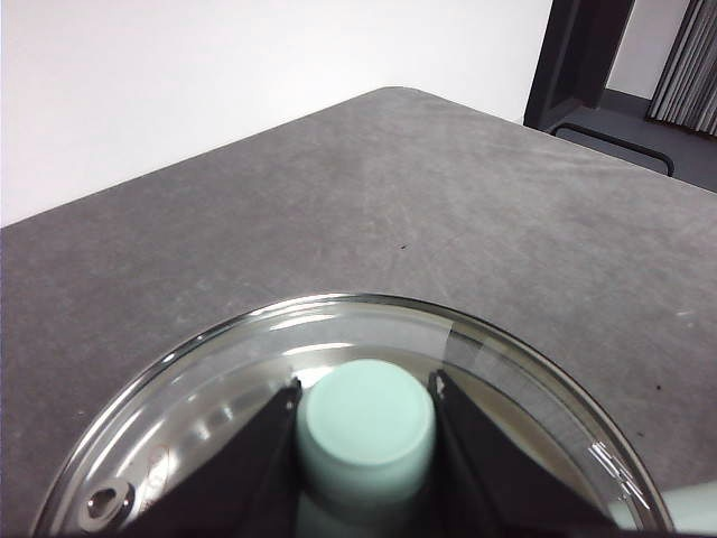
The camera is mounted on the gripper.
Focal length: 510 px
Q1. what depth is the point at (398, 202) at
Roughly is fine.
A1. Roughly 22 in

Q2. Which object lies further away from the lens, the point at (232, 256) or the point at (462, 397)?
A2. The point at (232, 256)

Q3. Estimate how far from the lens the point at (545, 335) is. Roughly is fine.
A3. Roughly 17 in

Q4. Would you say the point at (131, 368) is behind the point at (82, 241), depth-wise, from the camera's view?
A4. Nope

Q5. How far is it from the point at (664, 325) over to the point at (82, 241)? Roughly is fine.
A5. Roughly 21 in

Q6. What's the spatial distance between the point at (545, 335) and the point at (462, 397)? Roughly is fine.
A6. Roughly 13 in

